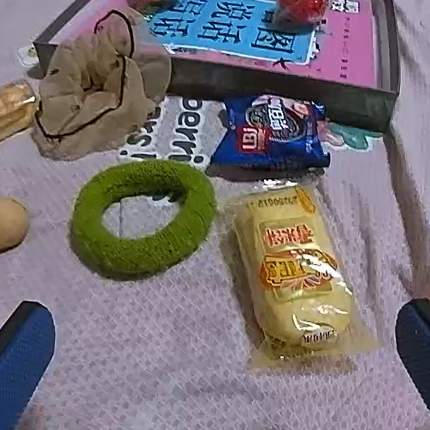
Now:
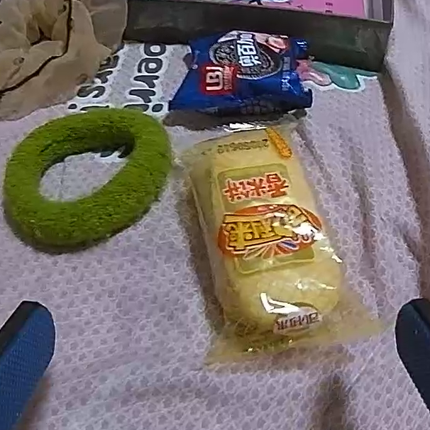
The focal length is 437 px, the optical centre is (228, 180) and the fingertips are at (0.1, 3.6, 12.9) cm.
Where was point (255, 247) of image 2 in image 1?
[288, 281]
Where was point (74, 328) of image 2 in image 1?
[139, 341]
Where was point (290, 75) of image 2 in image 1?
[312, 139]
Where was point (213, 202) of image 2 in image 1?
[255, 246]
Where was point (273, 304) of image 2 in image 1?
[302, 323]
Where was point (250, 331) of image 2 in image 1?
[283, 344]
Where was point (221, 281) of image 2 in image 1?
[260, 306]
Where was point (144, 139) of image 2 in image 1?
[195, 190]
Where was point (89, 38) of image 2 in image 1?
[139, 93]
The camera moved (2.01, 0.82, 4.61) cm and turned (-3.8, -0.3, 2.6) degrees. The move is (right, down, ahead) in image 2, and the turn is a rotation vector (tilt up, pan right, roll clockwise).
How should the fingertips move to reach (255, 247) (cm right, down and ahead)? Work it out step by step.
In image 1: (288, 281)
Lens distortion: small
Corrected for the turn = (288, 281) rotated by (3.8, 0.3, -2.6) degrees = (293, 248)
Parallax in x = 293 - 255 = 38 px
Pixels from centre = 293 - 228 = 65 px
Depth = (focal length * move right - pixels from centre * move ahead) / parallax = (437 * 2.01 - 65 * 4.61) / 38 = (878.37 - 299.65) / 38 = 578.72 / 38 = 15.2 cm
Right of the camera = (x - centre x) * depth / focal length = (255 - 228) * 15.2 / 437 = 0.9 cm
Down from the camera = (y - centre y) * depth / focal length = (247 - 180) * 15.2 / 437 = 2.3 cm
From the fingertips = (right, down, depth) - fingertips = (0.9, 2.3, 15.2) - (0.1, 3.6, 12.9) = (0.8, -1.3, 2.3) cm
If I closed now, would that point be between the fingertips? no
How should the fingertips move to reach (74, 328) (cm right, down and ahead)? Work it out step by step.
In image 1: (139, 341)
Lens distortion: too large to triangulate
Estimated depth ≈ 14.8 cm
Right of the camera ≈ -5.7 cm
Down from the camera ≈ 5.5 cm
From the fingertips = (right, down, depth) - fingertips = (-5.7, 5.5, 14.8) - (0.1, 3.6, 12.9) = (-5.8, 1.9, 1.9) cm
If I closed now, would that point be between the fingertips? no
